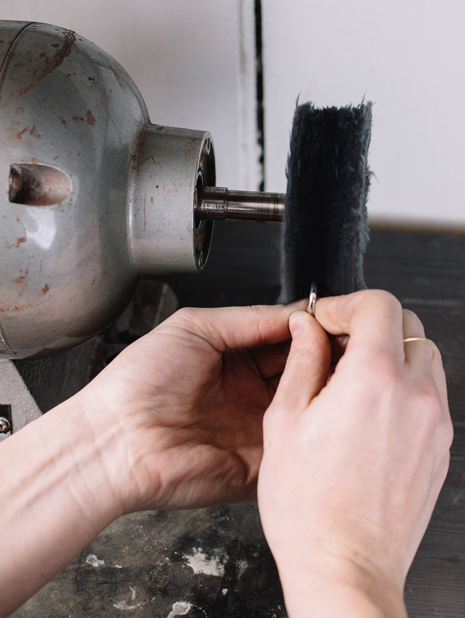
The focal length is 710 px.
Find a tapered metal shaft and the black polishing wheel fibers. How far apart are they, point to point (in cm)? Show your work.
Tapered metal shaft: pixel (238, 204), depth ~ 49.8 cm
Black polishing wheel fibers: pixel (326, 201), depth ~ 47.9 cm
Offset in the image plane ~ 5.9 cm
Depth offset = 49.8 - 47.9 = 1.9 cm
Distance = sqrt(offset in the image plane**2 + depth offset**2) = sqrt(5.9**2 + 1.9**2) = 6.2 cm
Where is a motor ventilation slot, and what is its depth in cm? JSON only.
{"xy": [37, 185], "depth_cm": 42.2}
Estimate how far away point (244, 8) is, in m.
0.64
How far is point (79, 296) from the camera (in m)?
0.45
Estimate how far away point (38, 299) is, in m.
0.44
